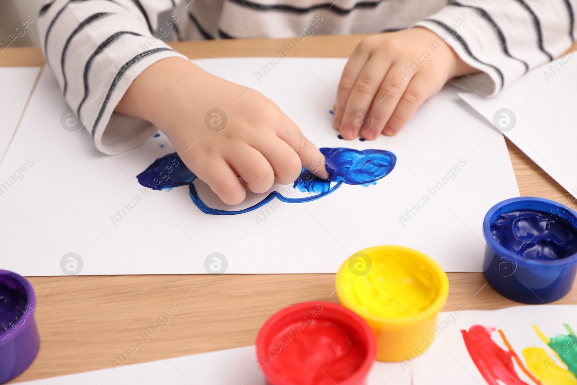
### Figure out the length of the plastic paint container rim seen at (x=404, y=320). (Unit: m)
0.051 m

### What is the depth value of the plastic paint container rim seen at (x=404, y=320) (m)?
0.302 m

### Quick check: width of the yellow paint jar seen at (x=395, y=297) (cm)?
5.4 cm

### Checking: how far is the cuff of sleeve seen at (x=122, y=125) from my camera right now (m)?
0.441 m

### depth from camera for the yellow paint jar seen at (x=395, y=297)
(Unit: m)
0.319 m

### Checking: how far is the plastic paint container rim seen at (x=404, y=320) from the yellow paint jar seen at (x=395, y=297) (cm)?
1.9 cm

